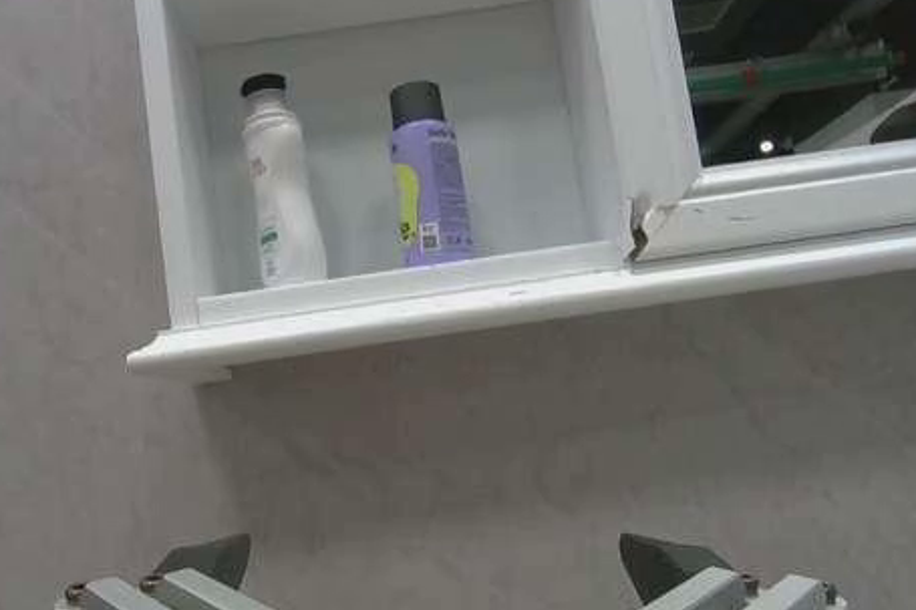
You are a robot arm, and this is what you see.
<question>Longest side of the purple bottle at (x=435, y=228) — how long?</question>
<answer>11.7 centimeters</answer>
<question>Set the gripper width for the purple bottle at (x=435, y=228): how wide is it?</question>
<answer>4.2 centimeters</answer>
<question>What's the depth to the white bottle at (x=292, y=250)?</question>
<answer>50.4 centimeters</answer>
